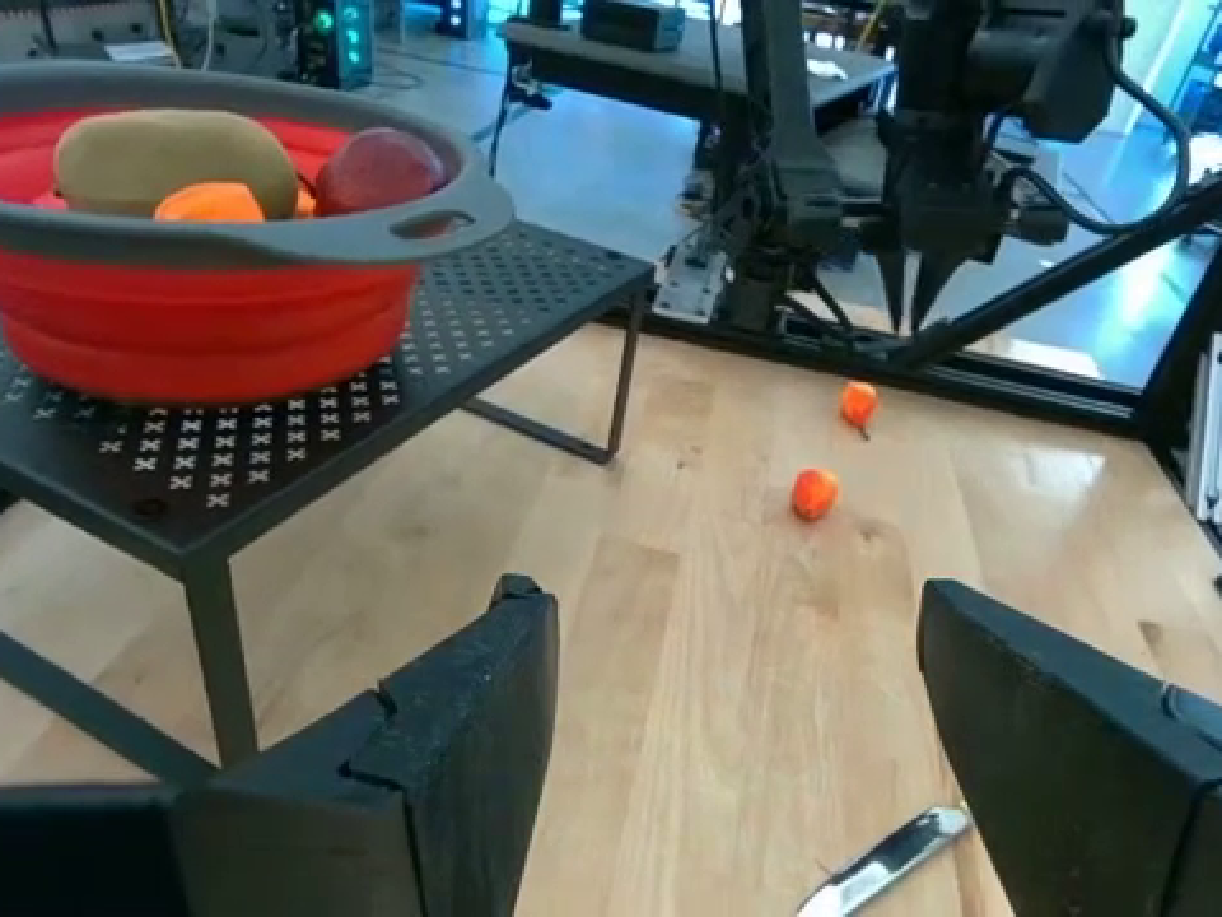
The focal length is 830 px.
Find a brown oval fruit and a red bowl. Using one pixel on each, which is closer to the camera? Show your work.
Brown oval fruit: pixel (385, 169), depth ≈ 28.0 cm
Red bowl: pixel (192, 314), depth ≈ 24.3 cm
Comparison: 24.3 < 28.0
Closer: red bowl
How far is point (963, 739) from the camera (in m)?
0.094
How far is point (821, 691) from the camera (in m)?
0.414
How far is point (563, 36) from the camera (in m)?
1.208
